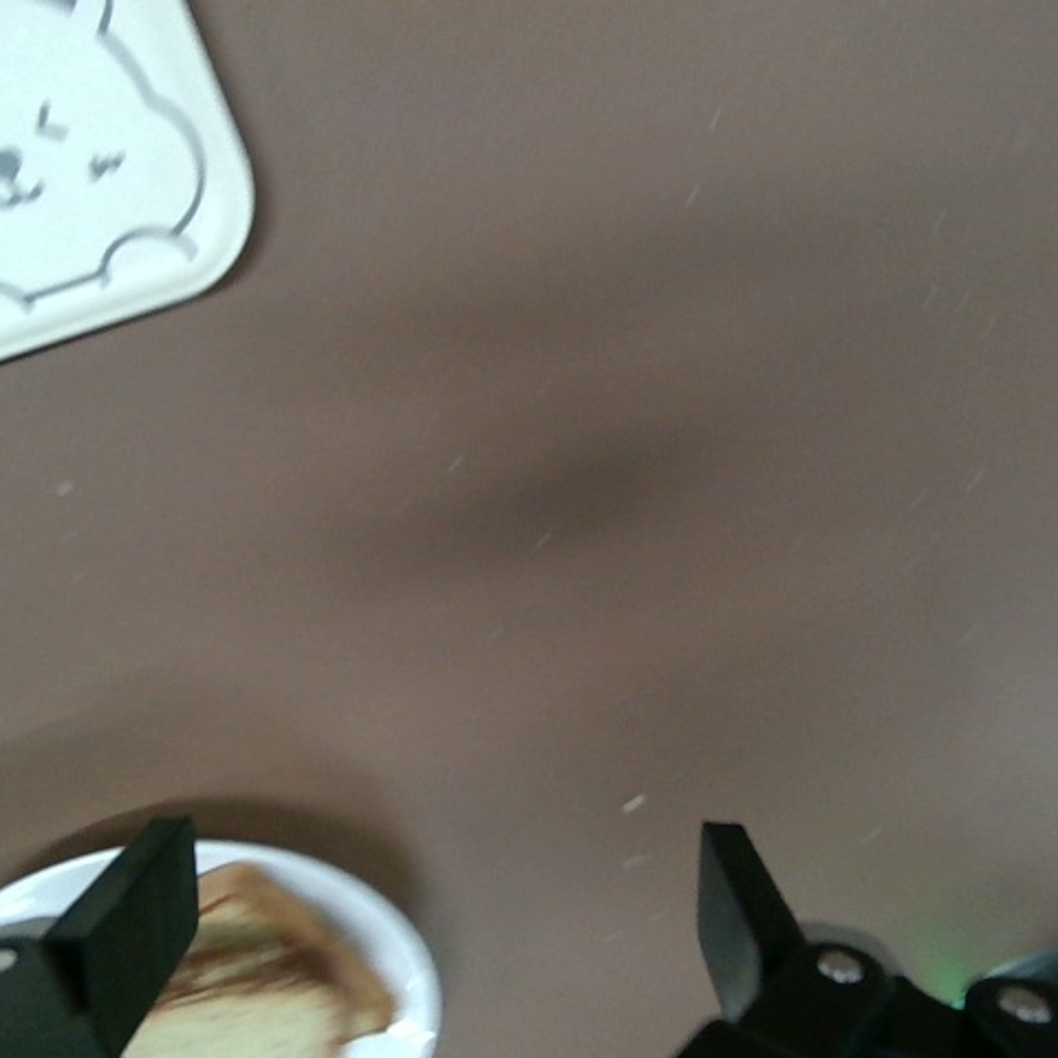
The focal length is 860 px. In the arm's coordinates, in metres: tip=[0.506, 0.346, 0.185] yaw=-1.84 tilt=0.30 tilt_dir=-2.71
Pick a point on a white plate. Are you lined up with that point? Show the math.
White plate: pixel (366, 920)
Spot straight below the gripper: (387, 527)
Gap right in the picture ≈ -0.021 m
Gap up in the picture ≈ -0.168 m
Picture right, in the arm's axes = (cos(yaw), sin(yaw)) = (cos(-1.84), sin(-1.84)) = (-0.266, -0.964)
Picture up, in the arm's axes = (-sin(yaw), cos(yaw)) = (0.964, -0.266)
Move = gap right × picture right + gap up × picture up = -0.021 × (-0.266, -0.964) + (-0.168) × (0.964, -0.266) = (-0.156, 0.065) m
Goal = tip + move = (0.506, 0.346) + (-0.156, 0.065) = (0.350, 0.411) m
Distance to move = √((-0.156)² + 0.065²) = 0.169 m
Lined up (within 0.02 m)? 0.169 ≥ 0.02, so no
